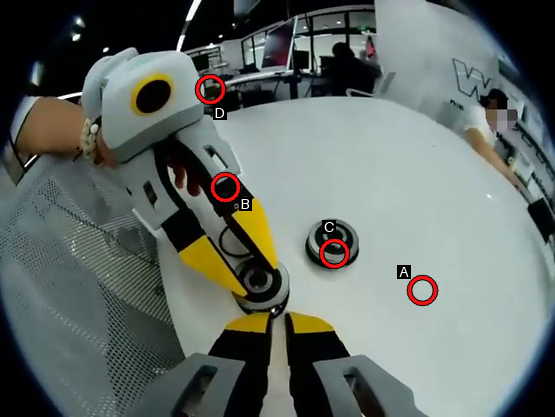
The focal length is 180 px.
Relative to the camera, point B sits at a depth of 12 centimeters.
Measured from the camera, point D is 297 centimeters away.
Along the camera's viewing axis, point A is 12 centimeters out.
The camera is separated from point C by 13 centimeters.
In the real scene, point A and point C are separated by 9 centimeters, point to point.
